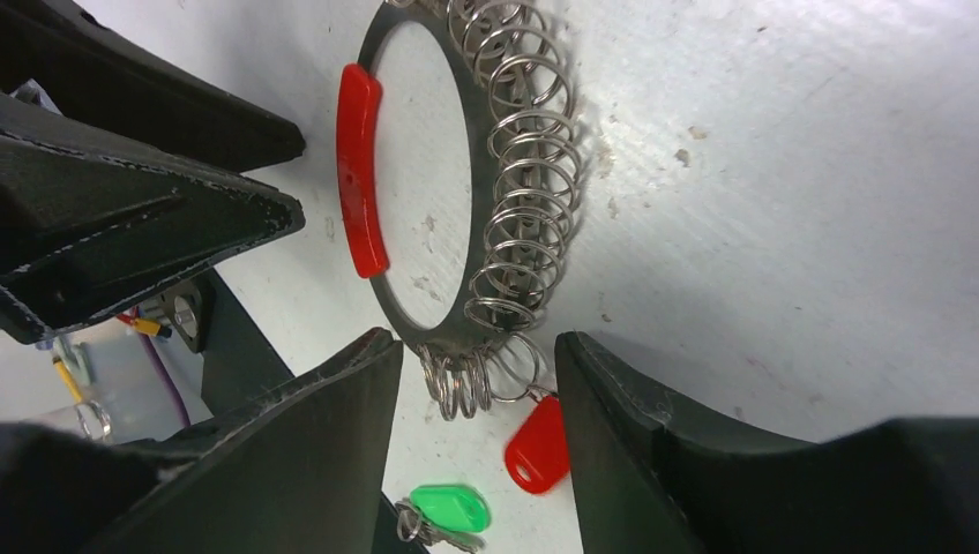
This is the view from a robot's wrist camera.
Relative to the jaws, the side-to-side position of the red tag at 535,456 is 20 mm to the right.
The depth of the red tag at 535,456 is 173 mm.
